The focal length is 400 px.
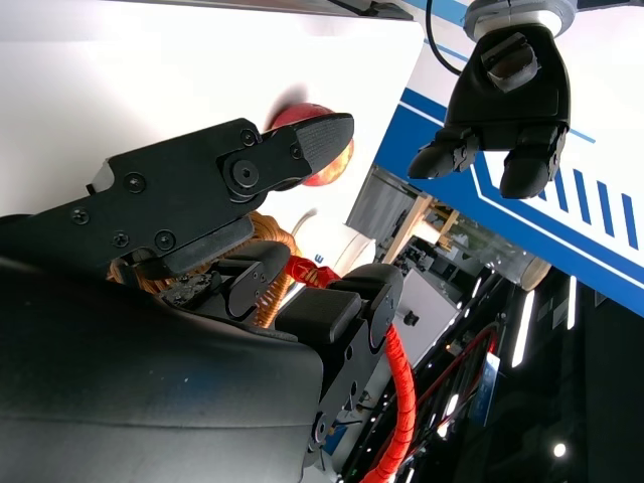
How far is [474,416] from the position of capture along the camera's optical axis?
3960mm

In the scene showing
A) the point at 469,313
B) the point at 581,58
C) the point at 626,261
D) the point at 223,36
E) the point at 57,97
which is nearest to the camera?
the point at 57,97

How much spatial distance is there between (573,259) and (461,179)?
16.05 inches

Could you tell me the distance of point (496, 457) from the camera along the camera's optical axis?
3602 millimetres

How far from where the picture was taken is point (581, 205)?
1.069 meters

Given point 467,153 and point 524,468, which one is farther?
point 524,468

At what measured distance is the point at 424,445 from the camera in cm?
425.0

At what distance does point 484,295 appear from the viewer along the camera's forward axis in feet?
16.299

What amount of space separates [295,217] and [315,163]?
435 millimetres

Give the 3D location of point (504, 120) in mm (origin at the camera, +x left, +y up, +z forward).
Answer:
(-138, 95, 303)

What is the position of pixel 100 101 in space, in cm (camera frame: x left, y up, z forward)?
(10.4, 6.6, 18.2)

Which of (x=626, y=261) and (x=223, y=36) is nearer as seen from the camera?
(x=223, y=36)

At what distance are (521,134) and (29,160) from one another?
304mm

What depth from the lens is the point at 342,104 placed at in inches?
17.67

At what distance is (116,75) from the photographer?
0.181 m

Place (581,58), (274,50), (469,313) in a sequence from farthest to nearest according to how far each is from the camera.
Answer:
(469,313), (581,58), (274,50)

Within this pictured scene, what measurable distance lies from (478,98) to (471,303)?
5065mm

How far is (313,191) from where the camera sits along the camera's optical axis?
0.538 meters

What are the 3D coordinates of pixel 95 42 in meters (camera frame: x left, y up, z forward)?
(0.096, 0.084, 0.164)

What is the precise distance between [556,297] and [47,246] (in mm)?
4866

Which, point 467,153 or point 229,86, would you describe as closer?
point 229,86

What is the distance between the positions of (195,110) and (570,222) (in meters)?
1.175

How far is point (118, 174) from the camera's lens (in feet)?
0.223
